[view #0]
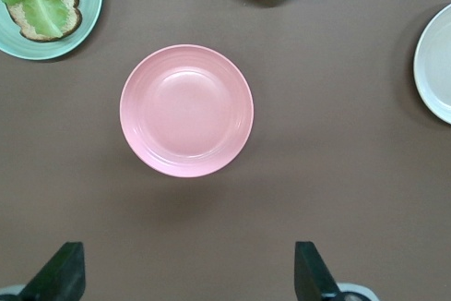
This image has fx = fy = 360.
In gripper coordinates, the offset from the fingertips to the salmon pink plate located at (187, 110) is 30 mm to the left, 35 mm up and 390 mm forward.
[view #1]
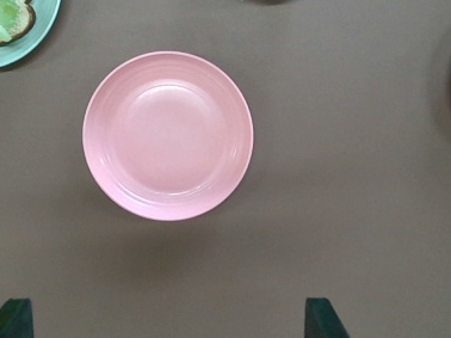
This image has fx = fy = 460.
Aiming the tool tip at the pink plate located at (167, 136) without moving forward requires 29 mm to the left and 24 mm up.
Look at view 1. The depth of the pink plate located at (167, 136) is 558 mm.
